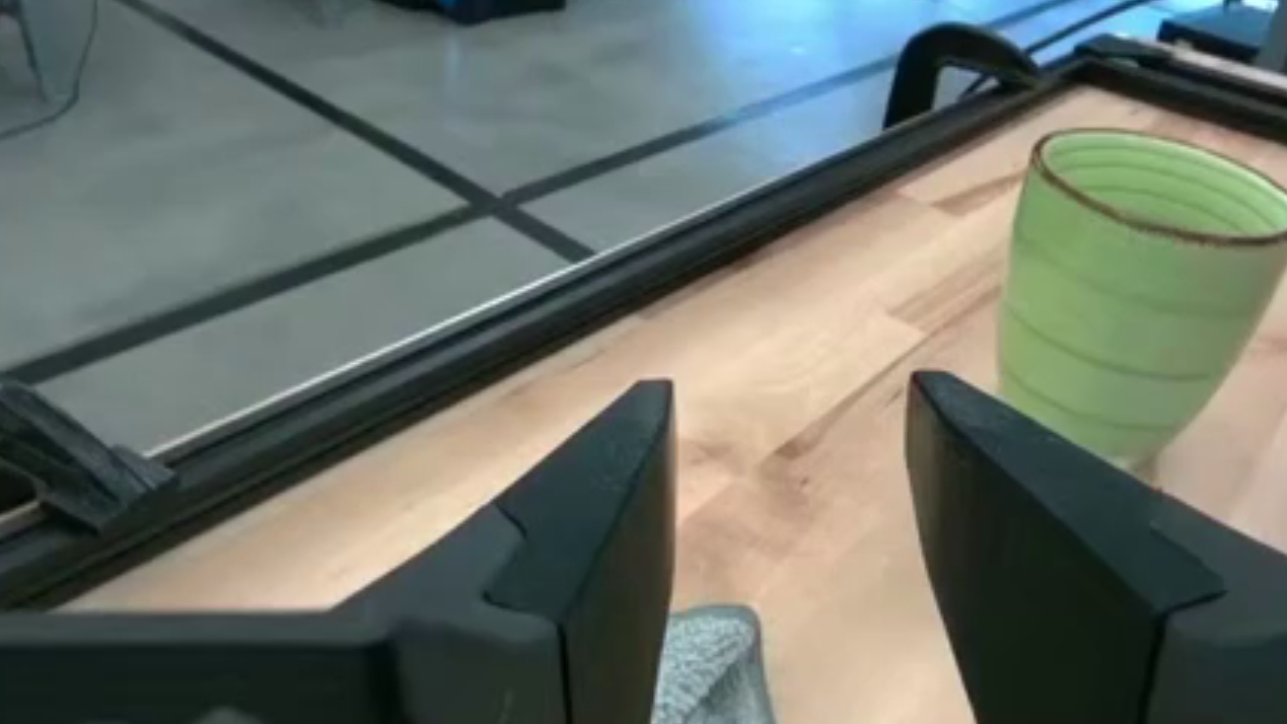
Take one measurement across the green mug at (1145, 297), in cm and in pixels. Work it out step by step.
Physical span ~ 7.9 cm
Opposite edges: (1015, 242), (1247, 341)
Span in pixels = sqrt((1247 - 1015)**2 + (341 - 242)**2) = 252 px
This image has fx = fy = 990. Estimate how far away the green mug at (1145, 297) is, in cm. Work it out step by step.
Distance = focal length * physical span / span in pixels = 990 * 7.9 / 252 = 31.0 cm
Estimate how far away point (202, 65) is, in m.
2.956
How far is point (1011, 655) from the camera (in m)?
0.078
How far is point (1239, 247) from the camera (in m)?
0.296
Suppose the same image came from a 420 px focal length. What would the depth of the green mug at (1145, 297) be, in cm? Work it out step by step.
Distance = focal length * physical span / span in pixels = 420 * 7.9 / 252 = 13.2 cm
